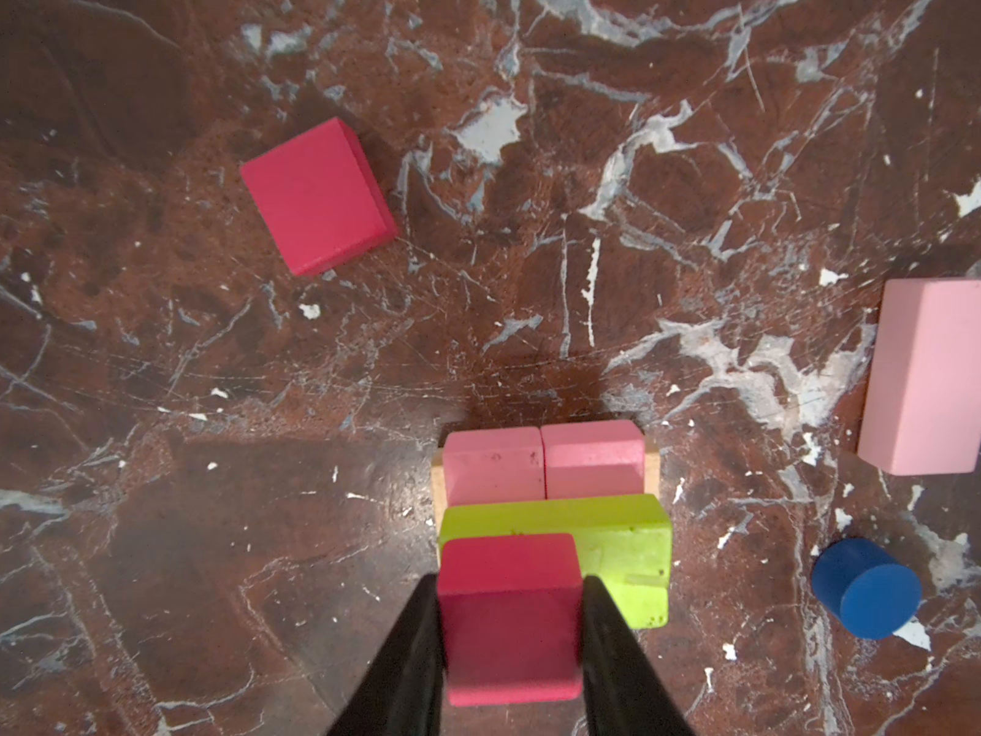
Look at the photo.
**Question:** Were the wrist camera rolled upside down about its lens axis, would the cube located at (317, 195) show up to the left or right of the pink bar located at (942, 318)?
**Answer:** Right

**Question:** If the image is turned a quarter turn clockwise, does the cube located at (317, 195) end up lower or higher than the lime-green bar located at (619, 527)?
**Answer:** Higher

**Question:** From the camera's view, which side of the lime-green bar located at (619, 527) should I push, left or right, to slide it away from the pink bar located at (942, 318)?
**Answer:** Right

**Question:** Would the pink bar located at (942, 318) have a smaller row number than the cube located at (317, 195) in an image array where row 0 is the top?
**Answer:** No

